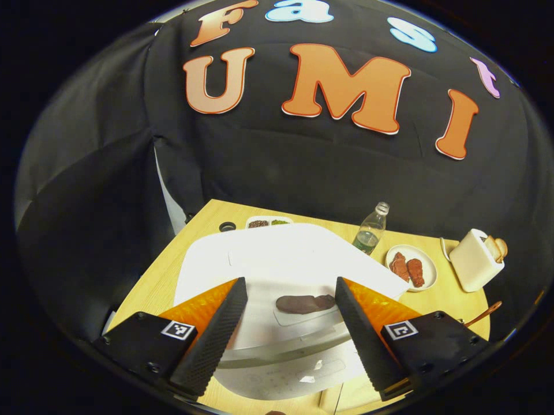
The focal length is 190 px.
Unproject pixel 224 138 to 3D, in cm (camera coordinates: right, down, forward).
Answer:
(-20.3, -29.6, 63.7)

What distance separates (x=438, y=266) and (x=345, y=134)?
1.979ft

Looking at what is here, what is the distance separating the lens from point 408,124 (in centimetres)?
40.0

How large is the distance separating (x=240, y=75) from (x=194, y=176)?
1.989 feet

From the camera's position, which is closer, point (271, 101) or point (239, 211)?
point (271, 101)

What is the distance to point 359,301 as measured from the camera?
0.102 metres

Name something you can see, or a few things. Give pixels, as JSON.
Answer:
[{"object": "lid", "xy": [288, 259]}]

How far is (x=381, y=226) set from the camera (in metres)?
0.374

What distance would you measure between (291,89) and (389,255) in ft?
2.123

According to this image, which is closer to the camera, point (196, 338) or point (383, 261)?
point (196, 338)

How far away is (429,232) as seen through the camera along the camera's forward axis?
59.4 cm

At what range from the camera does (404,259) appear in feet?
1.487

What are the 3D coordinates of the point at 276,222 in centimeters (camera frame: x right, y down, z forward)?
(-0.3, 5.6, 62.0)

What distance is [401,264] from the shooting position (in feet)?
1.432

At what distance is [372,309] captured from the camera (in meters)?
0.088

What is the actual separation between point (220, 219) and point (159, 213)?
20.74 inches

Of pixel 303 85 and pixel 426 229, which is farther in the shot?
pixel 426 229

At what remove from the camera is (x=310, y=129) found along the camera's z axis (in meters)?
0.513
